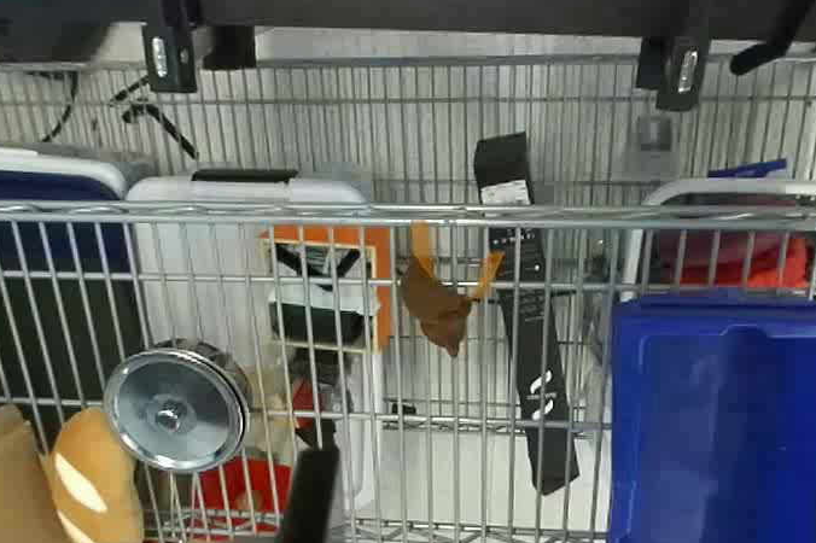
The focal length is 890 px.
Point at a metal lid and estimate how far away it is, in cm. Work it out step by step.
Position in the image: (179, 387)
Opposite edges: (104, 405), (248, 405)
Apparent size = 248 - 104 = 144 px
Physical size ≈ 9.9 cm
Depth = focal length · physical size / apparent size = 890 · 9.9 / 144 = 61.2 cm
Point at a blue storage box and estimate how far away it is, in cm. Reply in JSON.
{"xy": [742, 381], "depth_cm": 54.0}
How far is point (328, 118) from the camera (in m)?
1.183
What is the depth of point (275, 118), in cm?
119.6
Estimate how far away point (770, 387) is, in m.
0.538
